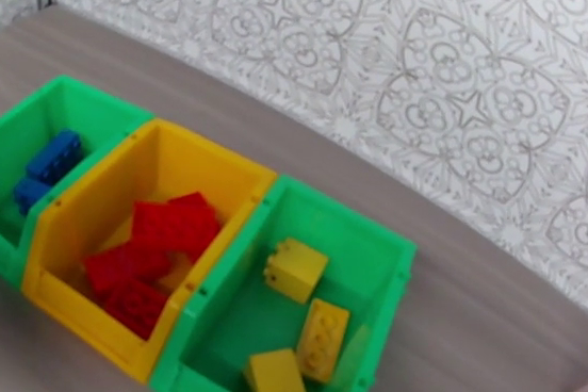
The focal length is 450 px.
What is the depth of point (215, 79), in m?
0.562
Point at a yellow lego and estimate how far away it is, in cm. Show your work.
Position in the image: (295, 267)
Endpoints: (269, 255), (318, 282)
Apparent size = √((318 − 269)² + (282 − 255)²) = 56 px
Real size ≈ 4.3 cm
Depth = focal length × real size ÷ apparent size = 450 × 4.3 ÷ 56 = 34.6 cm
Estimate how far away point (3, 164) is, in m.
0.375
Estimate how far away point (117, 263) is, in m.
0.339
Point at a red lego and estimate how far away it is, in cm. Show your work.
Position in the image: (127, 261)
Endpoints: (87, 276), (166, 254)
Apparent size = √((166 − 87)² + (276 − 254)²) = 82 px
Real size ≈ 6.6 cm
Depth = focal length × real size ÷ apparent size = 450 × 6.6 ÷ 82 = 36.2 cm
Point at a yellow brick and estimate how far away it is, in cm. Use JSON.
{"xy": [322, 338], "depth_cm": 33.3}
